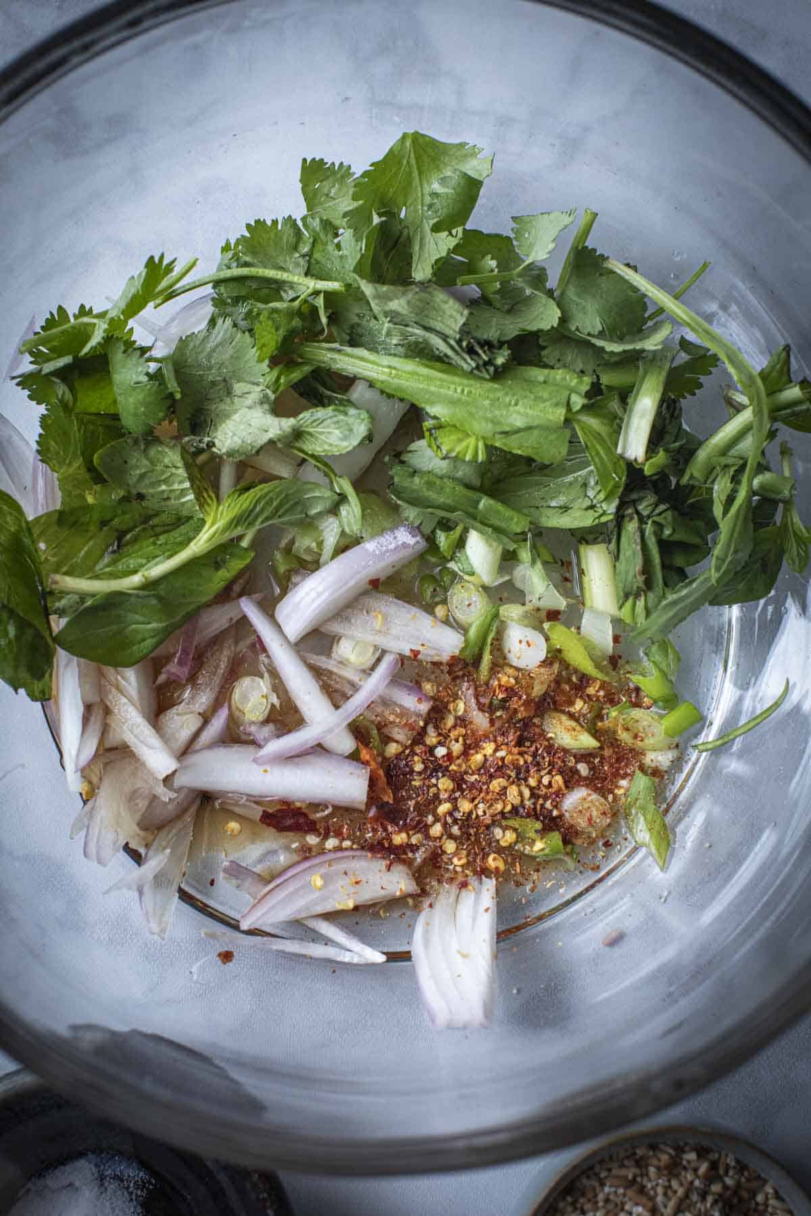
Operator: In this picture, how far from the camera is the white onion sliver at (276, 775) in cm?
Robot: Roughly 33.8 cm.
Operator: Estimate the distance that separates the sliced green onion at (743, 726) and the spot at (554, 442). Answer in cm.
Robot: Roughly 7.9 cm.
Operator: I'd like the distance from the camera to the spot at (82, 128). Answer in cm.
Robot: Roughly 34.3 cm.
Operator: I want to know how far the white onion sliver at (276, 775) is from the cilantro stem at (756, 399). Answer in cm.
Robot: Roughly 13.1 cm.
